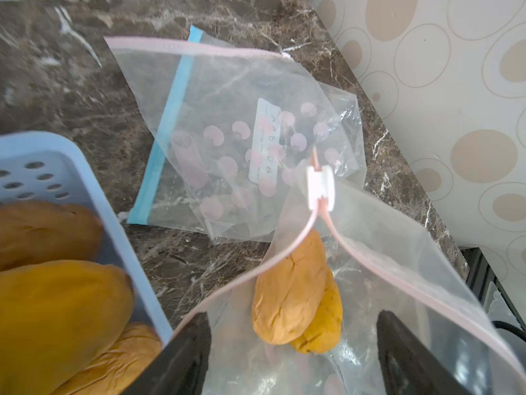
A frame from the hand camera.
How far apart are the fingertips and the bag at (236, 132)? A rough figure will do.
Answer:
247 millimetres
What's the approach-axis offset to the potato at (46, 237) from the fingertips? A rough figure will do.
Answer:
49 millimetres
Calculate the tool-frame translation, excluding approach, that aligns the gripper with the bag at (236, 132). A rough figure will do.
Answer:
74 millimetres to the left, then 25 millimetres up
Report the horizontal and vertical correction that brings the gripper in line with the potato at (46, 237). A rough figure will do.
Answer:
150 millimetres to the left, then 6 millimetres up
